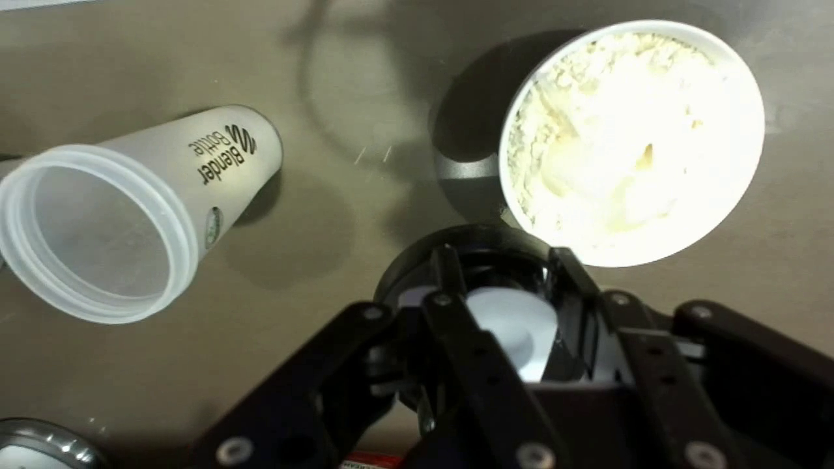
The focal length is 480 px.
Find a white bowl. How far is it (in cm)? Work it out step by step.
Pixel: (719, 178)
Edge pixels: (525, 80), (739, 199)
Size in pixels = √((739 − 525)² + (199 − 80)²) = 245 px
Actual size ≈ 16.6 cm
Depth = focal length × actual size ÷ size in pixels = 480 × 16.6 ÷ 245 = 32.5 cm
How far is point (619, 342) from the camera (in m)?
0.106
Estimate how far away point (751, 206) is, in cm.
39.2
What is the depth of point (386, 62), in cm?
36.3
